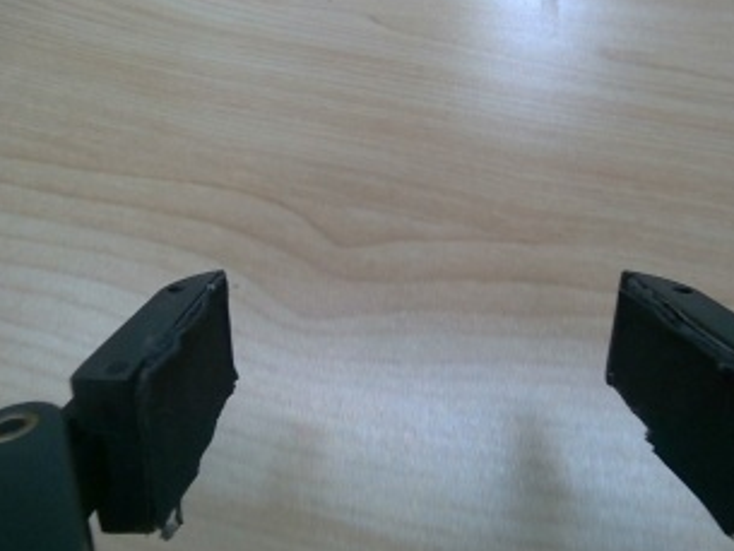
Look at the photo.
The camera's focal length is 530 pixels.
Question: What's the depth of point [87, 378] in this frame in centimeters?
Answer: 6.5 centimetres or so.

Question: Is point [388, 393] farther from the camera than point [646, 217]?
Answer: nope

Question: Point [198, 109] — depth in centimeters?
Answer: Around 19.1 centimetres.

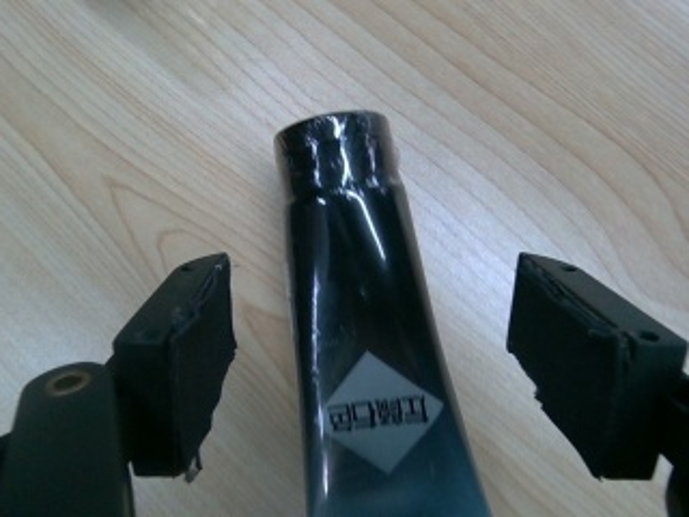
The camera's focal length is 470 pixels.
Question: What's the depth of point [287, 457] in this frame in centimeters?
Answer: 16.2 centimetres or so.

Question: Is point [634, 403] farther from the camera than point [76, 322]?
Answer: nope

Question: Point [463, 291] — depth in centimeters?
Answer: Around 16.8 centimetres.

